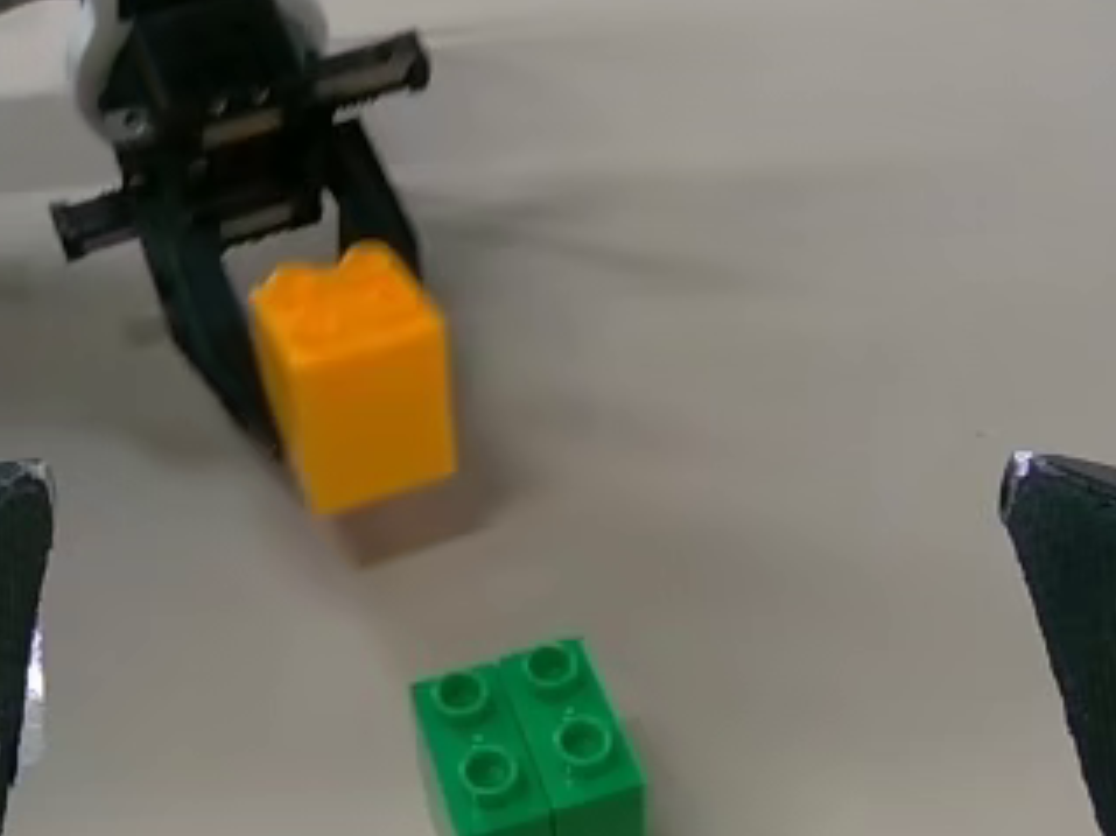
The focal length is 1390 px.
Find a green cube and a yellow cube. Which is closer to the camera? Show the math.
Green cube: pixel (481, 781), depth: about 20.7 cm
Yellow cube: pixel (351, 341), depth: about 25.4 cm
Comparison: 20.7 < 25.4
Closer: green cube
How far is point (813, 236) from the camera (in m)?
0.362
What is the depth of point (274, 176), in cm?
32.3
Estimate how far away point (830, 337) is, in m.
0.330
